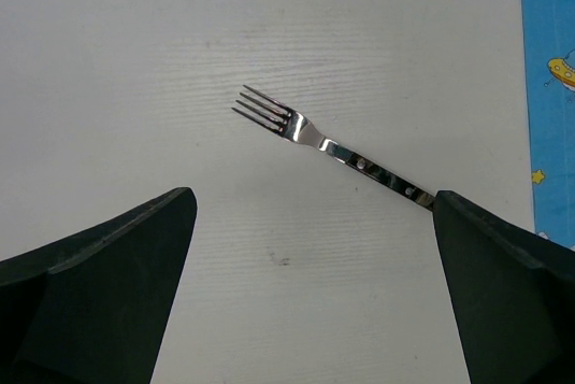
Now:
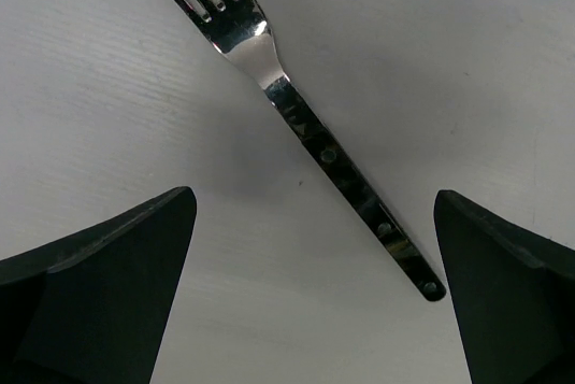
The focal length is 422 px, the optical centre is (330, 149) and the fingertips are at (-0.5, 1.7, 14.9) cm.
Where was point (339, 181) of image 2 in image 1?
[372, 175]
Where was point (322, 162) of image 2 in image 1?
[360, 169]
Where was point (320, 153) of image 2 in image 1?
[356, 164]
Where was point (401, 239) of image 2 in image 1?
[421, 193]
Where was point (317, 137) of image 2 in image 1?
[352, 158]
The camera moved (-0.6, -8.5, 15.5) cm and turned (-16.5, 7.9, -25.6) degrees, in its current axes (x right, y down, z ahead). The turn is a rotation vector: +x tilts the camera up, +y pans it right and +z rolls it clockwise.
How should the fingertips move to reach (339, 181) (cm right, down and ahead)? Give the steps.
Same point in image 1: (372, 175)
Lens distortion: small
Without the rotation = (372, 175) rotated by (16.5, -7.9, 25.6) degrees = (327, 59)
Shift in y = 59 - 181 = -122 px
Pixels from centre = 59 - 149 = -90 px
Depth = (focal length * move down - pixels from centre * move ahead) / shift = (422 * (-8.5) - (-90) * 15.5) / (-122) = (-3587 - (-1395)) / (-122) = -2192 / (-122) = 18.0 cm
Right of the camera = (x - centre x) * depth / focal length = (339 - 330) * 18.0 / 422 = 0.4 cm
Down from the camera = (y - centre y) * depth / focal length = (181 - 149) * 18.0 / 422 = 1.4 cm
Offset = (right, down, depth) - fingertips = (0.4, 1.4, 18.0) - (-0.5, 1.7, 14.9) = (0.9, -0.3, 3.1) cm
Is that point where the fingertips would close? no
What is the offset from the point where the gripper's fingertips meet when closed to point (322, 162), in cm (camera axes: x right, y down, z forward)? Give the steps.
Same point in image 1: (360, 169)
Lens distortion: small
Without the rotation = (360, 169) rotated by (16.5, -7.9, 25.6) degrees = (319, 48)
Shift in y = 48 - 162 = -114 px
Pixels from centre = 48 - 149 = -101 px
Depth = (focal length * move down - pixels from centre * move ahead) / shift = (422 * (-8.5) - (-101) * 15.5) / (-114) = (-3587 - (-1565.5)) / (-114) = -2021.5 / (-114) = 17.7 cm
Right of the camera = (x - centre x) * depth / focal length = (322 - 330) * 17.7 / 422 = -0.3 cm
Down from the camera = (y - centre y) * depth / focal length = (162 - 149) * 17.7 / 422 = 0.5 cm
Offset = (right, down, depth) - fingertips = (-0.3, 0.5, 17.7) - (-0.5, 1.7, 14.9) = (0.2, -1.2, 2.8) cm
Is that point where the fingertips would close? no
